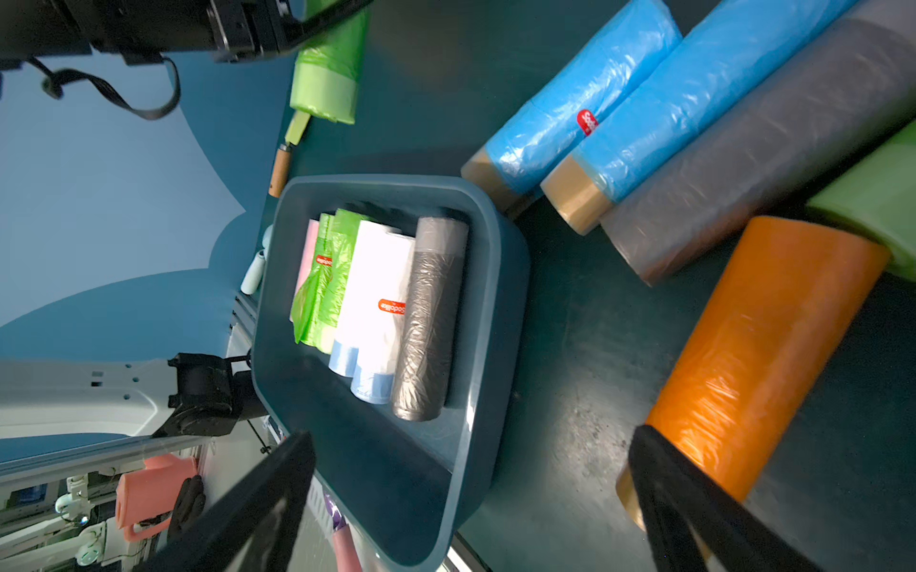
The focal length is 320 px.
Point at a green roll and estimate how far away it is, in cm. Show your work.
Pixel: (307, 301)
Edge pixels: (300, 342), (328, 214)
Apparent size = sqrt((328 - 300)^2 + (342 - 214)^2) = 131 px
Actual size: about 14.4 cm
Distance from the camera = focal length * actual size / apparent size = 320 * 14.4 / 131 = 35.2 cm
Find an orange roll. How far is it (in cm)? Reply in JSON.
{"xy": [803, 270], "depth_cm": 12.9}
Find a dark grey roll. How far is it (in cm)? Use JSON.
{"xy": [768, 165], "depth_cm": 14.0}
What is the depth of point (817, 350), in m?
0.127
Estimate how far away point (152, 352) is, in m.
0.633
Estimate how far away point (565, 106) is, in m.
0.204
